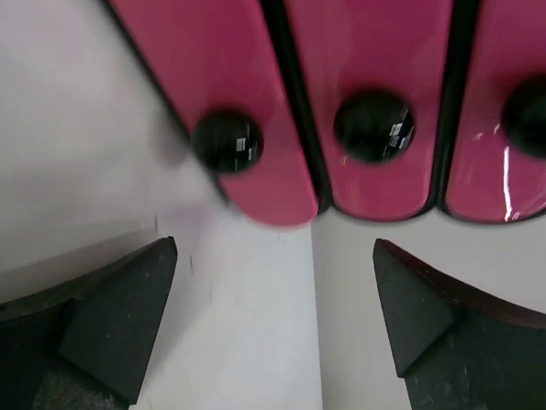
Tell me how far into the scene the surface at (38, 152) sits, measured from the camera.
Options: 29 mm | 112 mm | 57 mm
112 mm
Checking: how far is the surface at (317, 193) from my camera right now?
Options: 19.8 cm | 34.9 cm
19.8 cm
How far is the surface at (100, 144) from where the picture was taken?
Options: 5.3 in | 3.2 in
5.3 in
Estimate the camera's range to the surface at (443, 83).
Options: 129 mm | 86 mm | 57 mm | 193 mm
129 mm
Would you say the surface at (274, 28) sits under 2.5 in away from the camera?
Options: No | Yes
No
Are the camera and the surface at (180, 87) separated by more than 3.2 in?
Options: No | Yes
Yes
